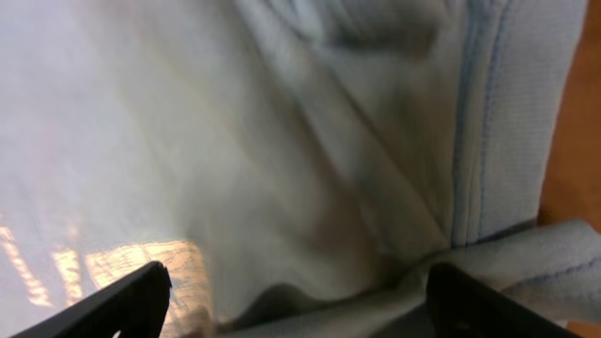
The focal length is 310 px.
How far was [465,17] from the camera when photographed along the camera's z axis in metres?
0.08

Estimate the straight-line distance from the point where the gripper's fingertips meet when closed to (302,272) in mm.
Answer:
13

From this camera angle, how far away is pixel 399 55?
3.50 inches

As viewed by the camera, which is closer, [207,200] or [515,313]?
[515,313]

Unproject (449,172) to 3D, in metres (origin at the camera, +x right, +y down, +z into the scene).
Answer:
(0.047, 0.001, 0.094)

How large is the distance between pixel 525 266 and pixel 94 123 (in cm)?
15.0

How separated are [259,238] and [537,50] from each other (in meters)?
0.10

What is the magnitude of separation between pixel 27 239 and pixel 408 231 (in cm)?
15.1

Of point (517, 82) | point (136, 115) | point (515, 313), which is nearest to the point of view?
point (515, 313)

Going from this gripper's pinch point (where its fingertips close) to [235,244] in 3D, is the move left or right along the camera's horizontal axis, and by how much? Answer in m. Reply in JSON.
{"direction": "left", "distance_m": 0.022}

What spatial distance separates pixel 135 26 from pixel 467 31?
100mm

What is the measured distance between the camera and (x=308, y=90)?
9.2 centimetres

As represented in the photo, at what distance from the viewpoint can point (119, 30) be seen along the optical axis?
0.319 feet

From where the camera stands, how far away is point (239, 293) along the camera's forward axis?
114 millimetres

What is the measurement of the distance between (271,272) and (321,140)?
0.05 metres

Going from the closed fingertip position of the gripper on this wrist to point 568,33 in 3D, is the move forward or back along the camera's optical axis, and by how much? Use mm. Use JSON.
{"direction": "back", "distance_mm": 17}

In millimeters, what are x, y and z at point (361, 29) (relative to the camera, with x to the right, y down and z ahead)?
(18, -40, 87)

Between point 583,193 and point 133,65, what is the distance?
0.14 metres

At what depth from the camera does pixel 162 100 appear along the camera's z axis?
10.1 cm

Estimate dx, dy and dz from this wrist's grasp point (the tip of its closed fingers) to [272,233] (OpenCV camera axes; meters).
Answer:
(-0.008, -0.012, 0.010)

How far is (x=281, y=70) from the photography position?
0.09m

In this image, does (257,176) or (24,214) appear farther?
(24,214)

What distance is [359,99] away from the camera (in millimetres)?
93

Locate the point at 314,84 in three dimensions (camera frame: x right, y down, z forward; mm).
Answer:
(5, -25, 92)

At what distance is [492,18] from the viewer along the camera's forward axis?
80 mm

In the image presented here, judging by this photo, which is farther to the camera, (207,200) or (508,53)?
(207,200)

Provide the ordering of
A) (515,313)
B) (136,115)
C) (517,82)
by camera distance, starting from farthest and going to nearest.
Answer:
(136,115), (517,82), (515,313)
